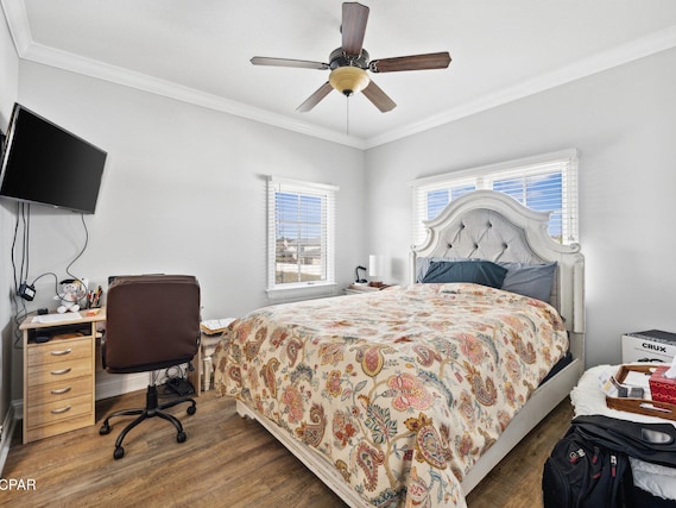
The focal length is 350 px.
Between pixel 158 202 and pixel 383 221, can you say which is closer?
pixel 158 202

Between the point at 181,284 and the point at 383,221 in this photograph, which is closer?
the point at 181,284

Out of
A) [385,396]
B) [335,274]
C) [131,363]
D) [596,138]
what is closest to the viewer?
[385,396]

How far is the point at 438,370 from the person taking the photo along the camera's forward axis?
1.50 m

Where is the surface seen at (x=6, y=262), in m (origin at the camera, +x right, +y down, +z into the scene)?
(-2.22, 0.06, 2.28)

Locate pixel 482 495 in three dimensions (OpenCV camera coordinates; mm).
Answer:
(705, 1176, 1714)

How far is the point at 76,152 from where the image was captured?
2.46 meters

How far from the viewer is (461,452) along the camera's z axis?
54.4 inches

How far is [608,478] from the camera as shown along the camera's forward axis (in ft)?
3.98

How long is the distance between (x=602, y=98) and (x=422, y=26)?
1678 mm

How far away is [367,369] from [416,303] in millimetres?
1355

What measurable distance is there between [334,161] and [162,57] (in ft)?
7.63

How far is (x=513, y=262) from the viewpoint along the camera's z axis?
323cm

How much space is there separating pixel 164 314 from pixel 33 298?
132 centimetres

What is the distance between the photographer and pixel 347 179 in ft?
15.7

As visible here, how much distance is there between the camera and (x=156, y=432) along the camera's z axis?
2.30m

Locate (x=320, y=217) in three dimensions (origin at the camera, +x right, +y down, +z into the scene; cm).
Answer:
(-24, -48, 453)

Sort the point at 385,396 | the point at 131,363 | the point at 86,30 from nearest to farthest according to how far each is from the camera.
the point at 385,396 → the point at 131,363 → the point at 86,30

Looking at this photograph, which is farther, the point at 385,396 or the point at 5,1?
the point at 5,1

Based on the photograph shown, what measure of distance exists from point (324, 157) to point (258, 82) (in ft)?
4.83

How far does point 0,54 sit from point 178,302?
1818 mm

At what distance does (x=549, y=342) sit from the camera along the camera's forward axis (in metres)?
2.42

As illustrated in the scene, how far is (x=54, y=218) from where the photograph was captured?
8.73 feet
